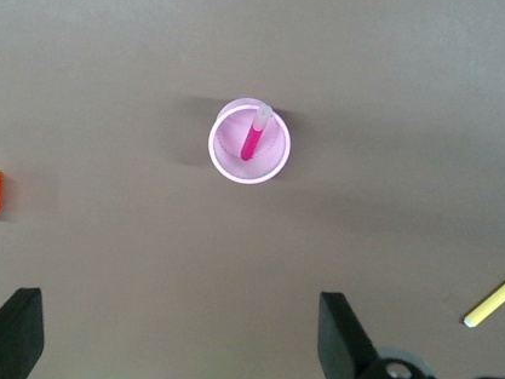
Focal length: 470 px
### From the wrist camera view, how far is the pink cup from the fingertips (cm)?
Roughly 41.6 cm.

### How much left-right adjustment before the fingers are lined up with the pink marker (cm)?
6.7 cm to the right.

### up or down, end-effector frame, gripper line to the pink marker, how far
Use cm.
6.4 cm up.

